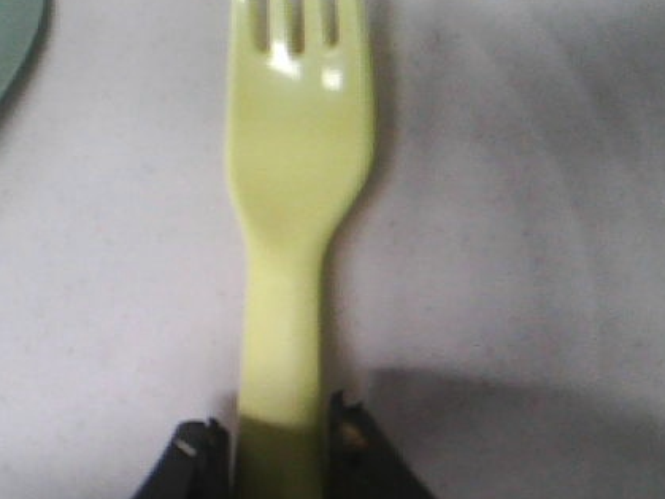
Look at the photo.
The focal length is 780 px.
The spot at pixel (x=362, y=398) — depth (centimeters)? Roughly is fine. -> 14 cm, roughly.
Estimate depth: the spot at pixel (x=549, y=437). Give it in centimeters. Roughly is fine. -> The spot at pixel (x=549, y=437) sits about 14 cm away.
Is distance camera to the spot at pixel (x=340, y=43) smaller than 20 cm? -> yes
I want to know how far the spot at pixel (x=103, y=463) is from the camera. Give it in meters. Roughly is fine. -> 0.14 m.
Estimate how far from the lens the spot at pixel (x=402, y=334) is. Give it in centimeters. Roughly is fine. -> Roughly 14 cm.
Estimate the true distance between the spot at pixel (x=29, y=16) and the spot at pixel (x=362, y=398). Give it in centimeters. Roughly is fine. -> 9 cm
